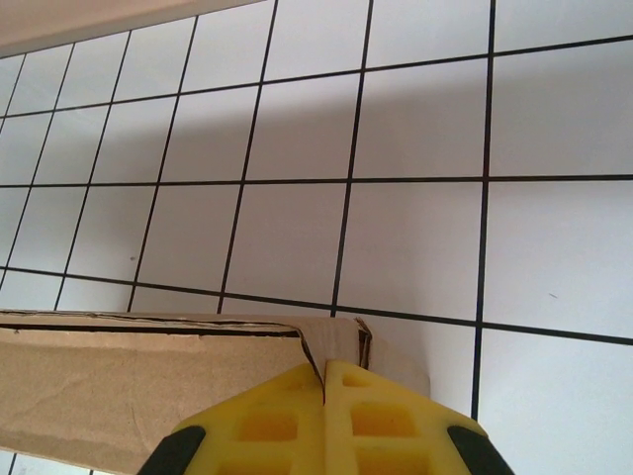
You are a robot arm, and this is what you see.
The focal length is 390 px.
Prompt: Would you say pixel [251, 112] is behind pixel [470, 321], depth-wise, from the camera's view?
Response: Yes

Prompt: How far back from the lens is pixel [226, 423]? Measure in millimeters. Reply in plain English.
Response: The estimated depth of pixel [226, 423] from the camera is 65 mm.

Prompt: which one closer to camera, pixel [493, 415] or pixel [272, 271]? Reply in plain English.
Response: In this photo, of pixel [493, 415] and pixel [272, 271], the one closer to the camera is pixel [493, 415].

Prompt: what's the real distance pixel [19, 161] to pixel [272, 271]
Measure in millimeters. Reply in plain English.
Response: Going straight from pixel [19, 161] to pixel [272, 271] covers 397 mm.

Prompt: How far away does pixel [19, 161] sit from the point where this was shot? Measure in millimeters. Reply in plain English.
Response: Measured from the camera, pixel [19, 161] is 485 mm away.

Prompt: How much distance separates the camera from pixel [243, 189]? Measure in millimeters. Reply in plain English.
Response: In camera coordinates, pixel [243, 189] has a depth of 346 mm.

